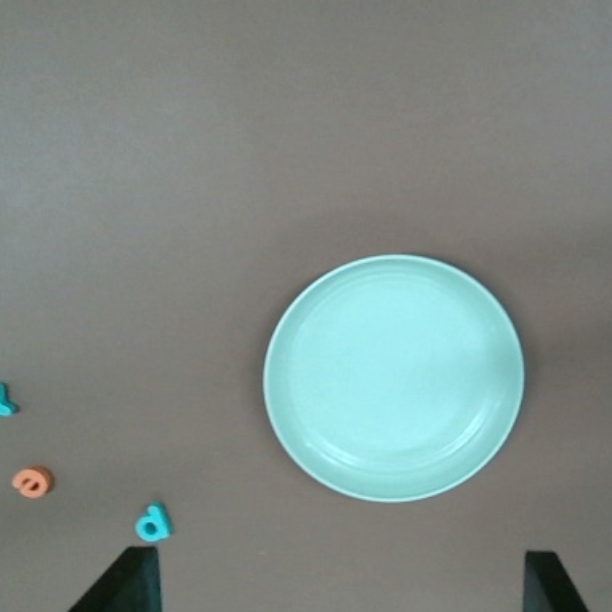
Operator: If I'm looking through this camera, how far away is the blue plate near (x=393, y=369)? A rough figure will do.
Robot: I'd estimate 49 centimetres.
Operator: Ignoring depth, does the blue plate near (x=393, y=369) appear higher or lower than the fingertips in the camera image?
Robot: The blue plate near (x=393, y=369) is higher in the camera image.
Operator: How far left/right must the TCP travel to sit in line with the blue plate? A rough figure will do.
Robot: Roughly 2 centimetres right.
